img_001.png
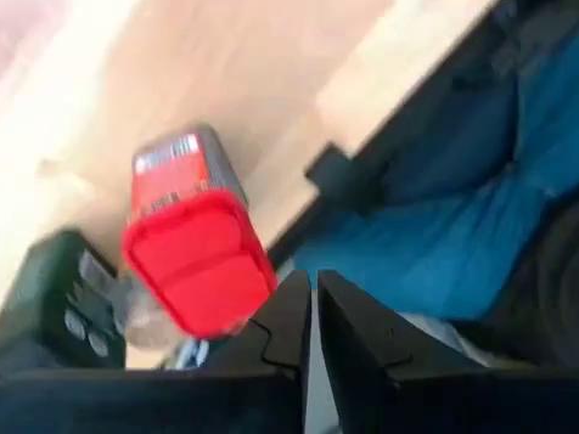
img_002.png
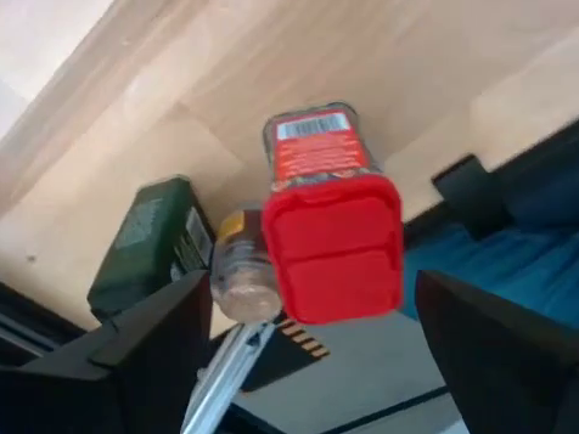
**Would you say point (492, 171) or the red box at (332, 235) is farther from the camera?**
Point (492, 171).

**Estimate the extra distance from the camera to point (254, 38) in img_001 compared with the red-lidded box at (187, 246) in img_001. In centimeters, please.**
Approx. 4.4cm.

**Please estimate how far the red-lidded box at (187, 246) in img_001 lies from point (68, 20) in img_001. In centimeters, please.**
Approx. 11.3cm.

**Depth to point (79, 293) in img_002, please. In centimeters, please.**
Approx. 26.1cm.

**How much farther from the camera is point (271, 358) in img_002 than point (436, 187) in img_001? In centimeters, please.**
92.2cm.

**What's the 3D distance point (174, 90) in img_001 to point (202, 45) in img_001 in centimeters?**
Approx. 2.5cm.

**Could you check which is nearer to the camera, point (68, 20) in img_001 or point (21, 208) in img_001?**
Point (68, 20) in img_001.

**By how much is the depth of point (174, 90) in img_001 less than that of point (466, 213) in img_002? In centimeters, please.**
3.5cm.

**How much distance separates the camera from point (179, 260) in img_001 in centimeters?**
Approx. 14.7cm.

